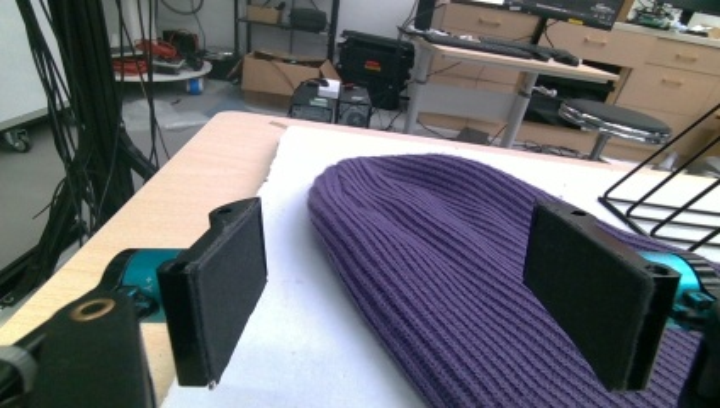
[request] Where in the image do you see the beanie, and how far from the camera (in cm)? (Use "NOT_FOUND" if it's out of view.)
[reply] 457,255, 21.2 centimetres
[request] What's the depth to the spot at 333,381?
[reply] 15.3 centimetres.
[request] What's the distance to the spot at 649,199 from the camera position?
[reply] 37.7 centimetres.
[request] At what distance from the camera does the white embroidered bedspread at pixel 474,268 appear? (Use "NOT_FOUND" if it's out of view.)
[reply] NOT_FOUND
